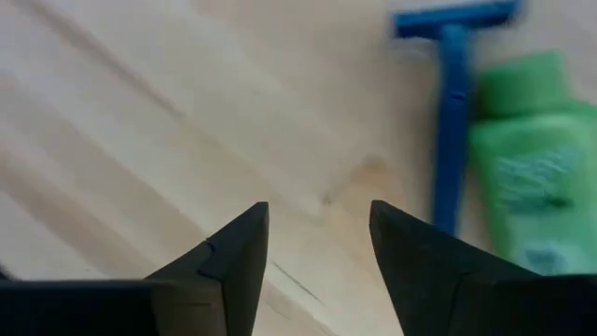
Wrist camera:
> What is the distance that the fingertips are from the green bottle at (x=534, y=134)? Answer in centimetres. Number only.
7.1
